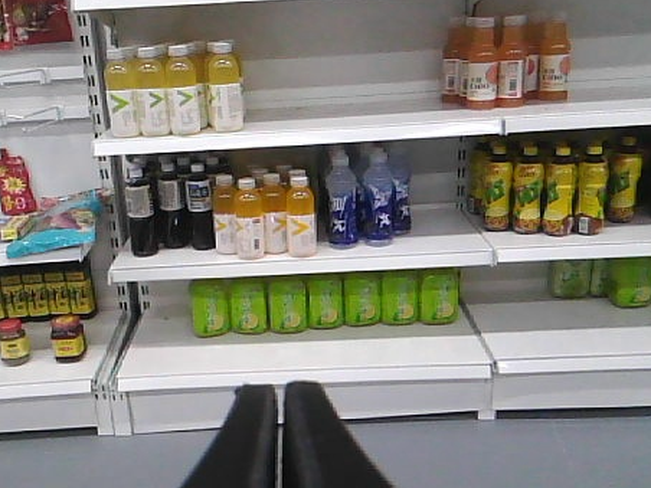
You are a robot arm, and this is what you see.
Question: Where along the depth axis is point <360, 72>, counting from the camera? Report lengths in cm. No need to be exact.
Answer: It's 182 cm away.

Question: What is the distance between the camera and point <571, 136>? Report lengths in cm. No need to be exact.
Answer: Point <571, 136> sits about 177 cm away.

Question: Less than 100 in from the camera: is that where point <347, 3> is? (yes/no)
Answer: yes

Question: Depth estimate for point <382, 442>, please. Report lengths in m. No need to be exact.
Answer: Maybe 1.67 m.

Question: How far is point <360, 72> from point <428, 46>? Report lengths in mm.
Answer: Roughly 176 mm.

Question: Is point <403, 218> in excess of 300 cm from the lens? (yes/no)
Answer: no

